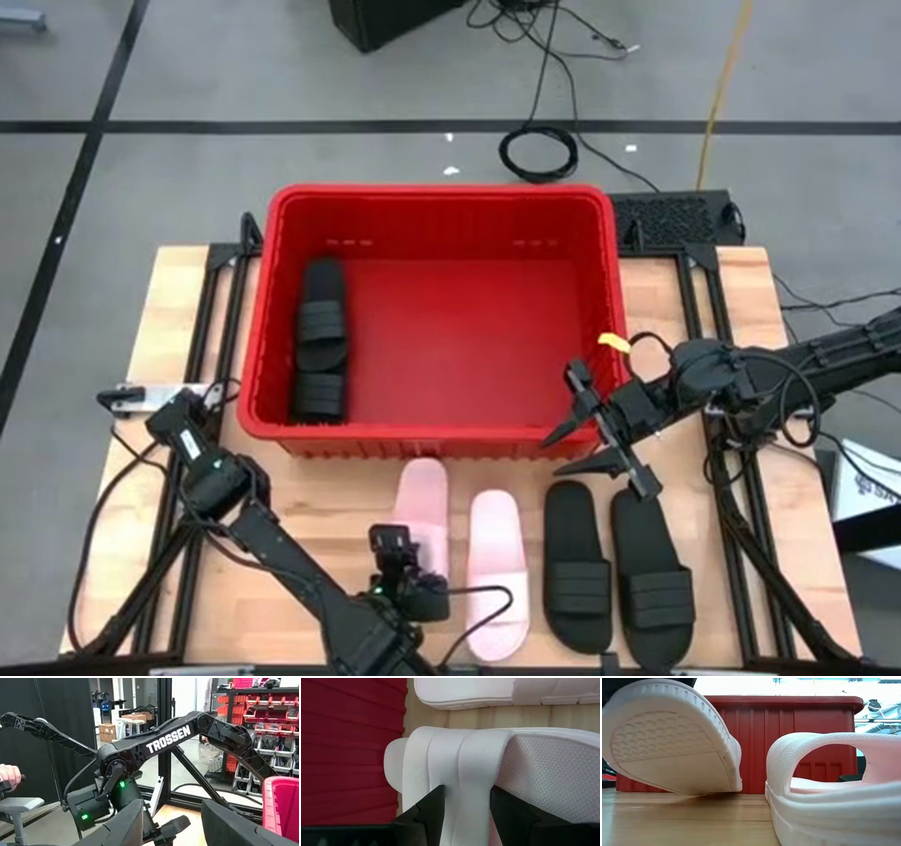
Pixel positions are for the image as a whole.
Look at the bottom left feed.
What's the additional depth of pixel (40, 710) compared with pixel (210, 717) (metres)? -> Pixel (40, 710) is 1.6 m farther back.
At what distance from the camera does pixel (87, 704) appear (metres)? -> I'd say 2.0 m.
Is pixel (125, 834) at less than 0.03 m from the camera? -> nope
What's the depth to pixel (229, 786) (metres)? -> About 2.5 m from the camera.
